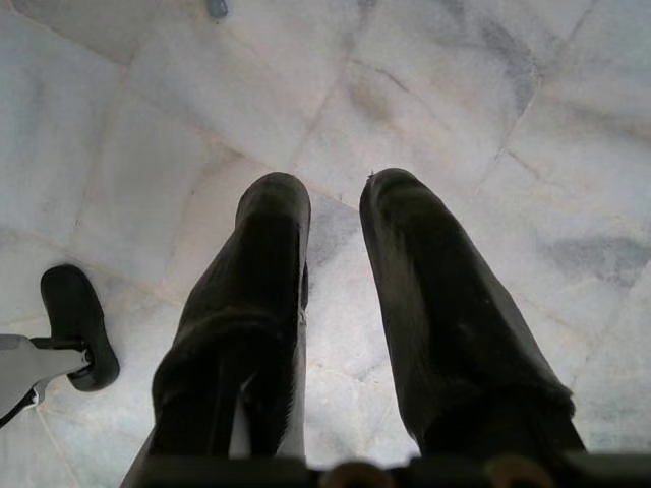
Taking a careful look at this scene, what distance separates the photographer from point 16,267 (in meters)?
0.599

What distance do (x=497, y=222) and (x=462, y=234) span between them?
1.925 feet

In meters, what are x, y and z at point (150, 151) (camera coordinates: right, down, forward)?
(-0.250, -0.129, 0.596)

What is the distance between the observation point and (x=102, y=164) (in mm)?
593

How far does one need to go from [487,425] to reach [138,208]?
606 millimetres

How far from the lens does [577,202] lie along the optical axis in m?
0.646

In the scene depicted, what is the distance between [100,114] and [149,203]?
0.474ft

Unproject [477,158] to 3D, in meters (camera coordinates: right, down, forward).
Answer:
(0.242, -0.127, 0.629)

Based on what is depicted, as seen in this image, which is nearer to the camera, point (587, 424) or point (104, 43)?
point (104, 43)

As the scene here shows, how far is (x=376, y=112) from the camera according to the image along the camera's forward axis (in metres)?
0.613

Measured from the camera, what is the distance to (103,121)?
589 mm

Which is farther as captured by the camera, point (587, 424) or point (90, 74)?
point (587, 424)

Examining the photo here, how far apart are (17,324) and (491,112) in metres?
0.783

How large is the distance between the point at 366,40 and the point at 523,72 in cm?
24.9

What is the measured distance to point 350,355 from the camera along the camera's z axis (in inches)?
25.26

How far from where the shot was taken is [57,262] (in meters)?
0.601

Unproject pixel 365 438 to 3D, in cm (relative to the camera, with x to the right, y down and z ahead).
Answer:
(7.2, 32.0, 65.4)

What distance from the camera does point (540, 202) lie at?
64.1 cm

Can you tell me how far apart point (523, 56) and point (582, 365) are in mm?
509

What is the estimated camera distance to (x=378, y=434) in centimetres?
65.5
